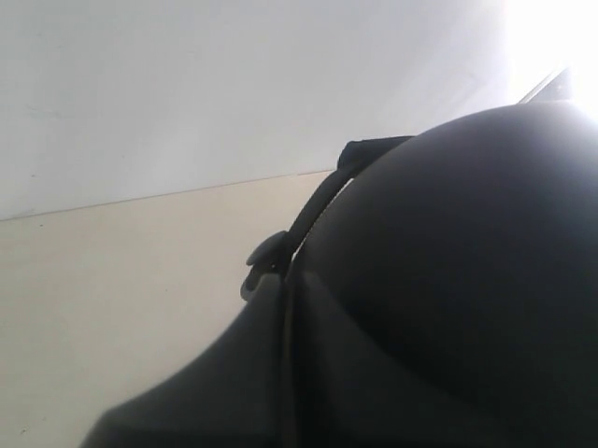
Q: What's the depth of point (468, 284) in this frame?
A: 3.5 inches.
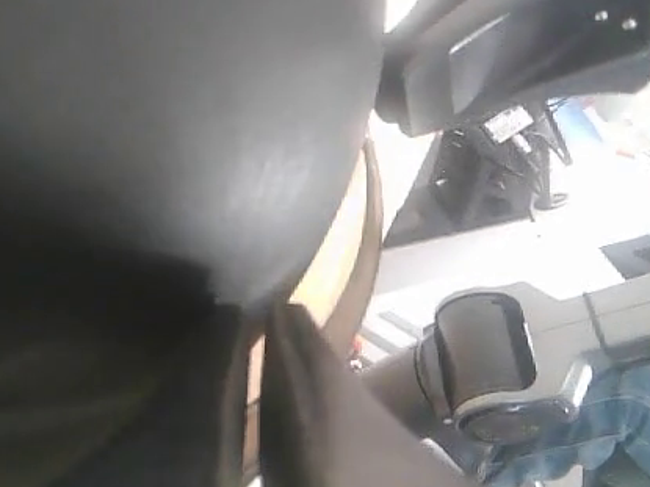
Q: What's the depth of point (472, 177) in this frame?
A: 40.7 inches.
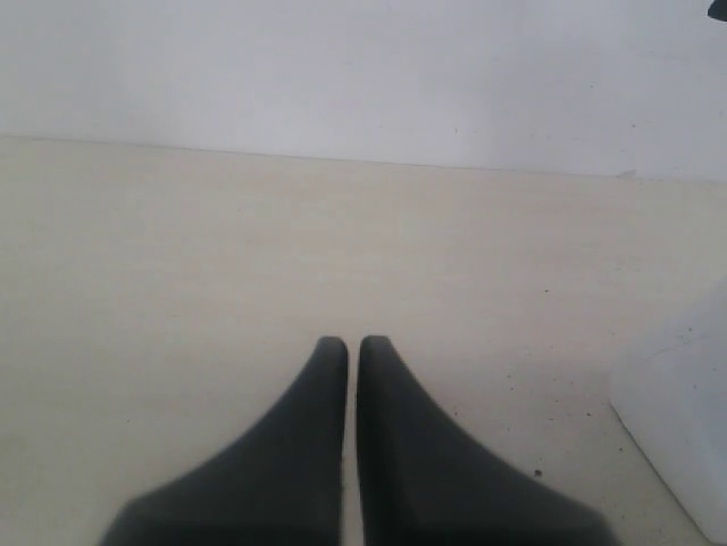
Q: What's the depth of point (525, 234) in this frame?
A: 23.0 inches.
